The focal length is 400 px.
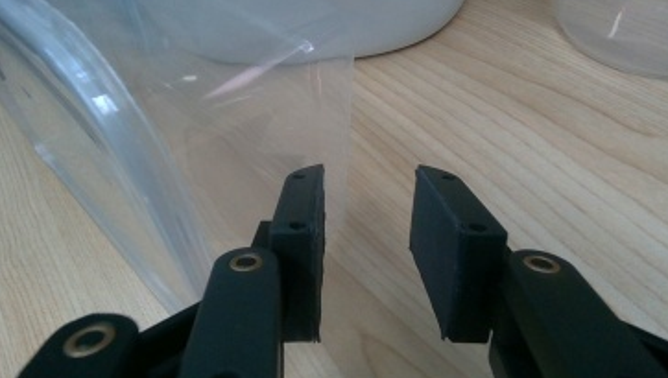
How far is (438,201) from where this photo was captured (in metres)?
0.09

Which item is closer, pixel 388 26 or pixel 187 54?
pixel 388 26

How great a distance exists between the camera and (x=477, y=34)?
19.2 centimetres

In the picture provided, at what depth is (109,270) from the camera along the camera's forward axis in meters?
0.16

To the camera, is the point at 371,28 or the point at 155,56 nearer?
the point at 371,28

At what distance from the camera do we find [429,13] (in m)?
0.18

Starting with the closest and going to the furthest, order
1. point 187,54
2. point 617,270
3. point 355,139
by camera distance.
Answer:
point 617,270, point 355,139, point 187,54

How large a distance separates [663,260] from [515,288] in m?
0.10

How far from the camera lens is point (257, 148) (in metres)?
0.18

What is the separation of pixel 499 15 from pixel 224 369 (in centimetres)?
20.5

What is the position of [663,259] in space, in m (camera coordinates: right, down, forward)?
(0.105, 0.022, 0.128)

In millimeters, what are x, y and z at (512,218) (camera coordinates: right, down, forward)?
(63, 10, 144)

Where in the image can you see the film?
(216, 128)

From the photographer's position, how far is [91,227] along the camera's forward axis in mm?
177

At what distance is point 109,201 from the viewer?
0.18 meters

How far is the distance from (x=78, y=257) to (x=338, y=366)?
4.78 inches

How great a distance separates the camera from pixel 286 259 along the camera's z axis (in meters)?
0.07

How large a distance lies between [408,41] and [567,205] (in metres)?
0.10
